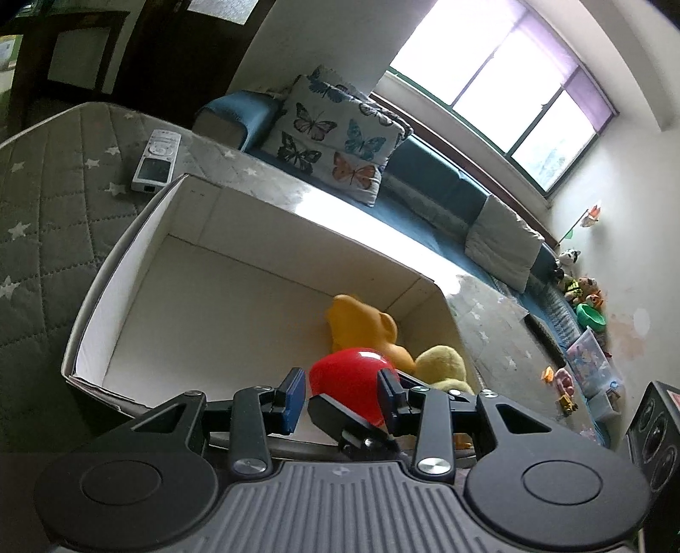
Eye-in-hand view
(1) Which of the spot at column 248, row 89 and the spot at column 496, row 84 is at the front, depth-wise? Answer in a sentence.
Solution: Out of the spot at column 248, row 89 and the spot at column 496, row 84, closest to the camera is the spot at column 248, row 89.
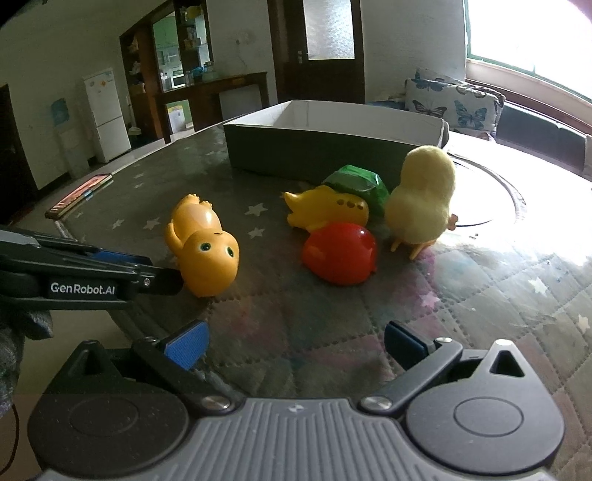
(2) Which of the spot at column 391, row 31 and the spot at column 61, row 242 is at the front, depth-wise? Answer in a sentence.
Solution: Out of the spot at column 391, row 31 and the spot at column 61, row 242, closest to the camera is the spot at column 61, row 242.
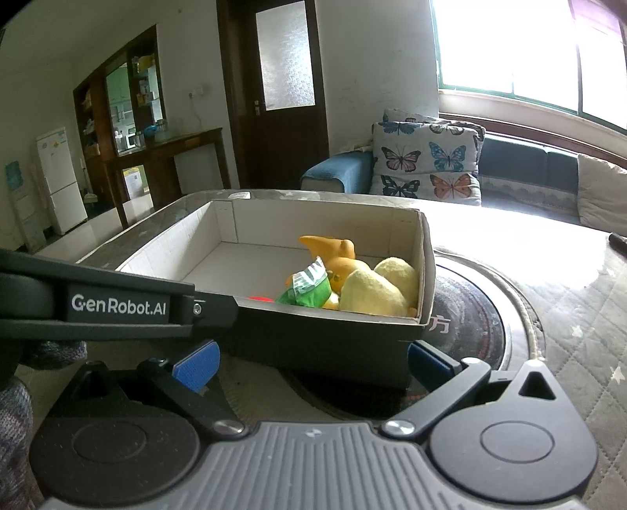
(3) Which of the spot at column 174, row 288 and the spot at column 327, row 298 is at the front, depth-wise? Answer in a sentence.
Solution: Out of the spot at column 174, row 288 and the spot at column 327, row 298, closest to the camera is the spot at column 174, row 288.
